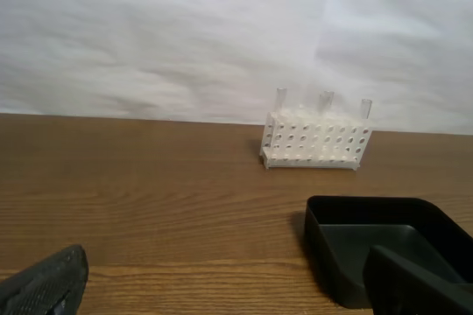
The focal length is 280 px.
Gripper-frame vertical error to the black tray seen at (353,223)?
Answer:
Down by 17.2 centimeters
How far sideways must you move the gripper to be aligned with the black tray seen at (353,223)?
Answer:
Right by 16.7 centimeters
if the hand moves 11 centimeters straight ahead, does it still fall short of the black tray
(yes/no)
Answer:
Yes
